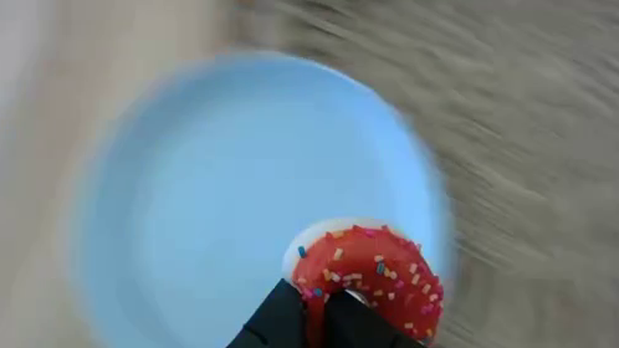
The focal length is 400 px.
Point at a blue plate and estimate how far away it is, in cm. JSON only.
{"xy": [201, 213], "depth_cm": 22.0}
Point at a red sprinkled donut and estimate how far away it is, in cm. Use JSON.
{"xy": [372, 288], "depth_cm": 9.5}
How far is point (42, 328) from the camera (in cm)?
21.0
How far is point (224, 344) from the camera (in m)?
0.21
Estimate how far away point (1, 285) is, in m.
0.21
